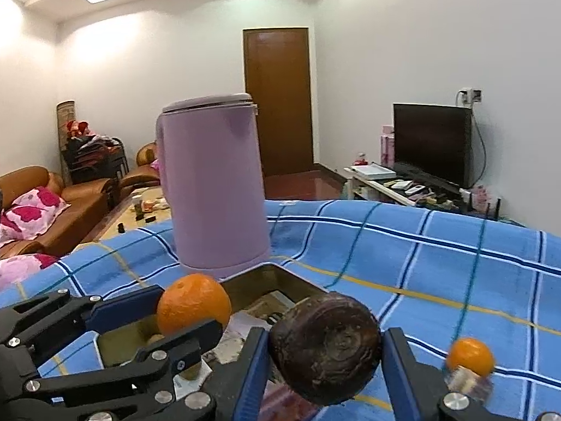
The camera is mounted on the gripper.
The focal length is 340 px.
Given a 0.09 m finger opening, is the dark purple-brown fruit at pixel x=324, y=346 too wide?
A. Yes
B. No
B
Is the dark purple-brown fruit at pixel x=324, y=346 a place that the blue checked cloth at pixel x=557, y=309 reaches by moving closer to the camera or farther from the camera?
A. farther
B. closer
B
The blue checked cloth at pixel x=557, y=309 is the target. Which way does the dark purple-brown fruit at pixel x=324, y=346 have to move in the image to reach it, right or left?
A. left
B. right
B
